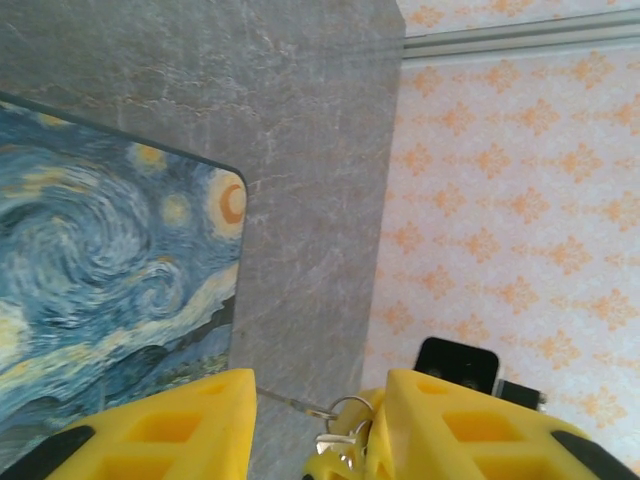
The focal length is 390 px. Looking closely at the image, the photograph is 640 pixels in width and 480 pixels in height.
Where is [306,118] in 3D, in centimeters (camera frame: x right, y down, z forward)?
(-0.9, -12.5, 40.1)

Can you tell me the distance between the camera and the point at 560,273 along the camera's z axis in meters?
0.593

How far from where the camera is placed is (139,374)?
157 millimetres

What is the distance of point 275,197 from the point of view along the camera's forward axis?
1.204 feet

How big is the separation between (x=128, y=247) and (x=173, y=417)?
0.091 meters

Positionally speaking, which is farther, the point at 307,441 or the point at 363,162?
the point at 363,162

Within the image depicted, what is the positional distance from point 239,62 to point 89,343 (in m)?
0.239

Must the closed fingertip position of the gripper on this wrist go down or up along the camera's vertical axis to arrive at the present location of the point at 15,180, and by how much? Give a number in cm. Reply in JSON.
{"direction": "up", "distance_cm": 5.2}

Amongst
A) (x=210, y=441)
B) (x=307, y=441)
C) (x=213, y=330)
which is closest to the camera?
(x=210, y=441)

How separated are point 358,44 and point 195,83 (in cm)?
30.5

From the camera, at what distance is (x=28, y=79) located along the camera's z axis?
6.91 inches

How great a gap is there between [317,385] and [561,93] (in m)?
0.576

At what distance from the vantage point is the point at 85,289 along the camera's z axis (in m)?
0.133

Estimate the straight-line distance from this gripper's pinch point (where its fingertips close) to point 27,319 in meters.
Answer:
0.092

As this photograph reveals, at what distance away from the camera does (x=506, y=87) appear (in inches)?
25.50

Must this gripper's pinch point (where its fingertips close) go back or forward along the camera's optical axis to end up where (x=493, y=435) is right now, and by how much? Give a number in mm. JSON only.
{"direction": "back", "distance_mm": 23}

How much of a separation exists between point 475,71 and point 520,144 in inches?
5.96

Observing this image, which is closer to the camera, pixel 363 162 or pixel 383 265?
pixel 363 162

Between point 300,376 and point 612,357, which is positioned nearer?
point 300,376

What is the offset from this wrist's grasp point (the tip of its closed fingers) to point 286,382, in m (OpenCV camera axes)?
(-0.032, 0.119, 0.333)

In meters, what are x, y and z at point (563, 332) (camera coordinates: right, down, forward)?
(0.373, 0.137, 0.585)

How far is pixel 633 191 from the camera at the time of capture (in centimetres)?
56.2

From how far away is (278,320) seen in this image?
1.299ft

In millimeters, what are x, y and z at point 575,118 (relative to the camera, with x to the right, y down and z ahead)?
(401, -189, 600)

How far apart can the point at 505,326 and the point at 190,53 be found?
0.589m

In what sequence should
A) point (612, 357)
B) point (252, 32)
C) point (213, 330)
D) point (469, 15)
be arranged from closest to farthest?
1. point (213, 330)
2. point (252, 32)
3. point (612, 357)
4. point (469, 15)

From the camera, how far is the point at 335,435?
0.125 metres
